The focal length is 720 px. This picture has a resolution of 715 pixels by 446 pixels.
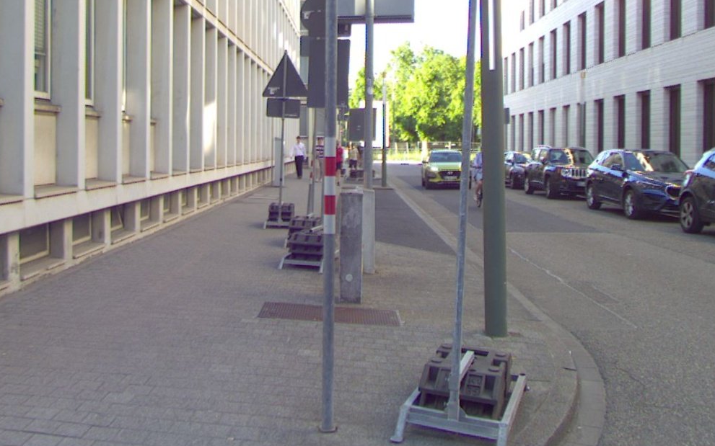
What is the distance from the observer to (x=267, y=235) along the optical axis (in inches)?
445

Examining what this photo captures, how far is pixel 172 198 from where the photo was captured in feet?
42.2

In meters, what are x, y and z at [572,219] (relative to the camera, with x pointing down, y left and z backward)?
(-0.12, -4.66, -16.35)

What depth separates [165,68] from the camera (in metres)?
11.4

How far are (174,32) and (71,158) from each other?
220 inches

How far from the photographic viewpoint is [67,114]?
757cm

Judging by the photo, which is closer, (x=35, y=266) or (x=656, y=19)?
(x=35, y=266)

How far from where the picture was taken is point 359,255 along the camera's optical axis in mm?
8601

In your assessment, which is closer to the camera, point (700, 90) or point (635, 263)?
point (635, 263)

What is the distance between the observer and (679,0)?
25.2 m

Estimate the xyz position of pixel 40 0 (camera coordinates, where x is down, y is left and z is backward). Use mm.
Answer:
(-2299, 3410, -7240)

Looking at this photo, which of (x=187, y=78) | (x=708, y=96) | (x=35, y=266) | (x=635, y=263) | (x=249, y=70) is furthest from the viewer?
(x=708, y=96)

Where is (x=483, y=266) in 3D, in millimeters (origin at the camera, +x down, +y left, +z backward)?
(515, -1568, -9355)

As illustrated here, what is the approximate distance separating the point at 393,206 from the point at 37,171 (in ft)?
42.1

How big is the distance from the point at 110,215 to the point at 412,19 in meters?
4.89

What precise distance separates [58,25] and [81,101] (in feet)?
2.74

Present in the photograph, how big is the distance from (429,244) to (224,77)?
294 inches

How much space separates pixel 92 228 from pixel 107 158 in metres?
0.90

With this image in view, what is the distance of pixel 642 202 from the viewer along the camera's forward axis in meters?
16.8

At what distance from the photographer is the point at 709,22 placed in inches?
903

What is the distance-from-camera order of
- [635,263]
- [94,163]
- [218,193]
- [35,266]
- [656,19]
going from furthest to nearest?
[656,19] → [218,193] → [635,263] → [94,163] → [35,266]

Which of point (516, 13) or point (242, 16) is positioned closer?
point (242, 16)

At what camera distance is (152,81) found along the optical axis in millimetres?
11373
